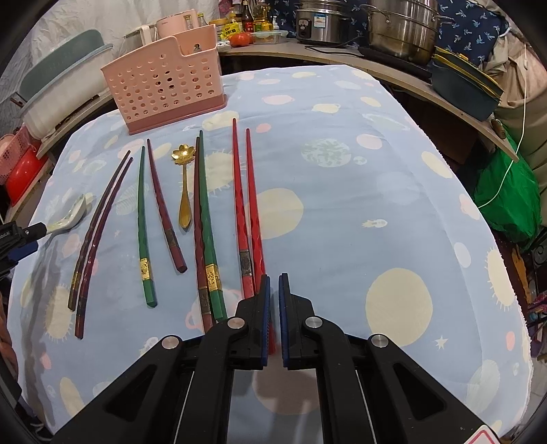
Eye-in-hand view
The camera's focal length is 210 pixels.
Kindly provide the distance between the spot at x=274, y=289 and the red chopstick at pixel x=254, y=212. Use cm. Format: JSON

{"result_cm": 6.6}

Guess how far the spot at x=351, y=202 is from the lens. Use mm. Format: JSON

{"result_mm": 166}

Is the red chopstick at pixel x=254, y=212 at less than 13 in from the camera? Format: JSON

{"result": true}

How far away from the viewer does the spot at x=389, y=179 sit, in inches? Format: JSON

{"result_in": 6.9}

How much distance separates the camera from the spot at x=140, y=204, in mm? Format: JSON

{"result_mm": 184}

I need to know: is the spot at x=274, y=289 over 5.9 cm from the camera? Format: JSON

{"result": true}

